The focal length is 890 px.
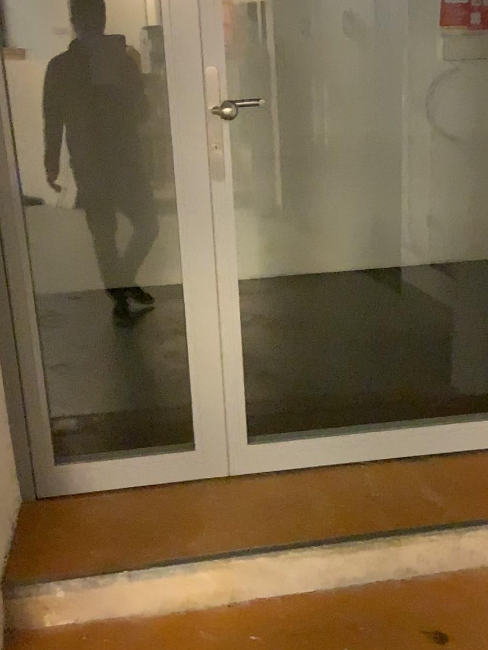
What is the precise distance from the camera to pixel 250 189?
15.1ft

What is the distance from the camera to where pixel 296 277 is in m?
4.75

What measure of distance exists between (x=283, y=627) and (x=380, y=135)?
3.03 m

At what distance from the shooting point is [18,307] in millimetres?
2354

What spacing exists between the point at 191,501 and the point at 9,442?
517 millimetres

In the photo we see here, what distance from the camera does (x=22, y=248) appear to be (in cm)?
232

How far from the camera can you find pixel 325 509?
2403mm

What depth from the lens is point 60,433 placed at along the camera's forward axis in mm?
2965

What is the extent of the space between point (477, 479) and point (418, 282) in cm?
240

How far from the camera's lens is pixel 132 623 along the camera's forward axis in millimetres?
2149

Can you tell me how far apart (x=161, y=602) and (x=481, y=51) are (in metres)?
3.42

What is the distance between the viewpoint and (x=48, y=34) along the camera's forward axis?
7.50 ft

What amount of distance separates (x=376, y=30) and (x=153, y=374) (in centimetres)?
214

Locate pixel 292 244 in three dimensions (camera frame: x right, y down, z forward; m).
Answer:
(0.25, -0.42, 4.70)

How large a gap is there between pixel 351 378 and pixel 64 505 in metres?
1.18

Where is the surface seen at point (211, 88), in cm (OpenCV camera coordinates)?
(-8, -59, 224)

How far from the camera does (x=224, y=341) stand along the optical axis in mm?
2430

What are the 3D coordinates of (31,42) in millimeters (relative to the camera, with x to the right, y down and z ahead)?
(-541, -719, 2270)
